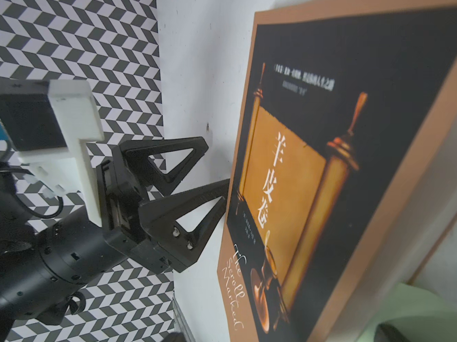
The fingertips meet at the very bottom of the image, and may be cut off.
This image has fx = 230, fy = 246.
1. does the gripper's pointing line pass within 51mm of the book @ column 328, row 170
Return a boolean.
false
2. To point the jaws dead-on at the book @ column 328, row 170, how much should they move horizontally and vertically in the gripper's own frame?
right: 26mm, up: 60mm
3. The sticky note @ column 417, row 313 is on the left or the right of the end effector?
right
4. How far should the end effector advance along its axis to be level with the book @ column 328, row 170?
approx. 18mm
